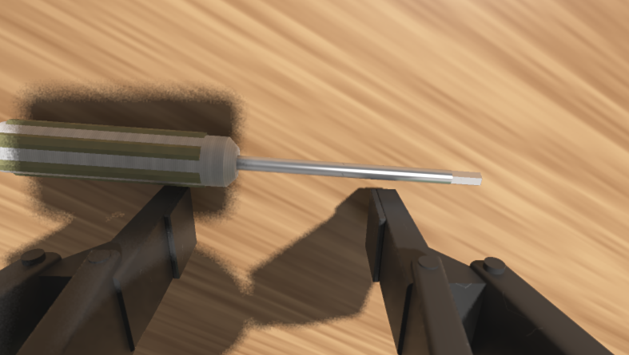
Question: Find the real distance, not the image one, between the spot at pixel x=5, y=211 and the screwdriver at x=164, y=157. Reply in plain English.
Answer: Roughly 0.074m.

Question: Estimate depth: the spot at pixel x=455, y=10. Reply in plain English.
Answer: 0.112m from the camera.

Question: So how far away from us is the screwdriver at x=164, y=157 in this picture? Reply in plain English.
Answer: Maybe 0.113m.

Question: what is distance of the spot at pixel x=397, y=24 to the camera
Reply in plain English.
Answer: I'd estimate 0.113m.

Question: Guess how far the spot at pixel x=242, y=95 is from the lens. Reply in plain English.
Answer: Somewhere near 0.122m.

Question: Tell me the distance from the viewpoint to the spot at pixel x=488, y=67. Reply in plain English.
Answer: I'd estimate 0.119m.

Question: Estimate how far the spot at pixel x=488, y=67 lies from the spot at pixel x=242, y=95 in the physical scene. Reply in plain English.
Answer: It's about 0.078m.

